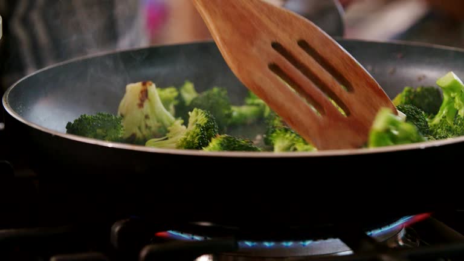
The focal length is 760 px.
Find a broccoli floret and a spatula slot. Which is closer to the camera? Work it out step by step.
Broccoli floret: pixel (144, 113), depth ≈ 55.7 cm
Spatula slot: pixel (312, 78), depth ≈ 49.2 cm
Compare the depths: 49.2 < 55.7
Closer to the camera: spatula slot
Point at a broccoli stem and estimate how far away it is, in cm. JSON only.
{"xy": [448, 97], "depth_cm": 53.1}
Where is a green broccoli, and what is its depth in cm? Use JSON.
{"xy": [190, 133], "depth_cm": 50.1}
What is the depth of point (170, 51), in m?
0.642
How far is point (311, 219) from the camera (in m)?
0.397
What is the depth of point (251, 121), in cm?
62.7
